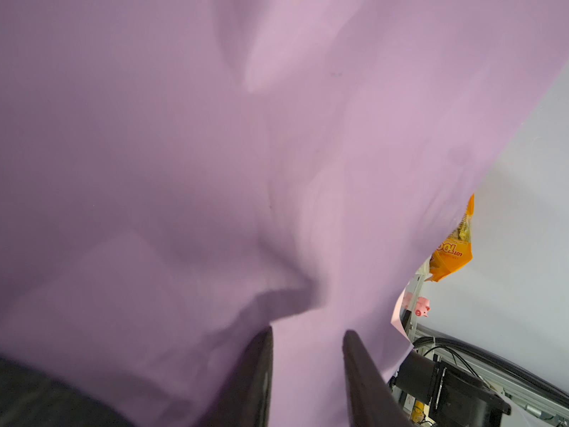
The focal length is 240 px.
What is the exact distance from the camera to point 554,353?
514 mm

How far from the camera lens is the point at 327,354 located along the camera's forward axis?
0.129m

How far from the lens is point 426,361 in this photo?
38.0 cm

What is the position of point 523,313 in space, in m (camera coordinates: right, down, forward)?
(0.564, 0.220, 0.525)

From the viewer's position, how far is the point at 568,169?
0.391 metres

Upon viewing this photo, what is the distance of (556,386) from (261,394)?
0.875 meters

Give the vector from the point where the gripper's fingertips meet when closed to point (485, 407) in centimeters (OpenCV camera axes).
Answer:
(26.7, 19.7, 21.3)

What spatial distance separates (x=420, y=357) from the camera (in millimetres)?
387

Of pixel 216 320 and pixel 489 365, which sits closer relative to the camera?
pixel 216 320

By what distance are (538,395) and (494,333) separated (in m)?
0.135

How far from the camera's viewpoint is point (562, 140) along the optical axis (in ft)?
1.254

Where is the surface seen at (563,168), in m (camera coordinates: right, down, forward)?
(0.506, -0.077, 0.394)

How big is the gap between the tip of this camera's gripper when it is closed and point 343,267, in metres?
0.037

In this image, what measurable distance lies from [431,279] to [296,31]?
51.0 cm

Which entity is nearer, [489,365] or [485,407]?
[485,407]

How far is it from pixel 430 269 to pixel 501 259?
22.5 cm

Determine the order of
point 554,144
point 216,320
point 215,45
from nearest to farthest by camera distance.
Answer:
point 215,45 → point 216,320 → point 554,144

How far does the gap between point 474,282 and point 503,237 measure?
0.134 m

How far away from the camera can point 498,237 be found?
1.633 feet

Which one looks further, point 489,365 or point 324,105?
point 489,365

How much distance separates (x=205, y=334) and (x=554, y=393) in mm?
879

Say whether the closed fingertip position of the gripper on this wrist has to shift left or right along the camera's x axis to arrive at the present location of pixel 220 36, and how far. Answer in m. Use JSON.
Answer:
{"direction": "left", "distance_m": 0.020}

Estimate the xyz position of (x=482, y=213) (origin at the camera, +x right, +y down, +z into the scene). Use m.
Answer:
(0.439, 0.000, 0.499)

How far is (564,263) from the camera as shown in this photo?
44.3 centimetres

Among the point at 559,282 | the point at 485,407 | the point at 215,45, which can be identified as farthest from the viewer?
the point at 559,282

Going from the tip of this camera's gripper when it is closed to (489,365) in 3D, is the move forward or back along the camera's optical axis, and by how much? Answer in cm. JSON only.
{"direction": "forward", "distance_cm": 48.7}

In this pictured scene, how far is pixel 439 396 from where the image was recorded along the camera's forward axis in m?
0.347
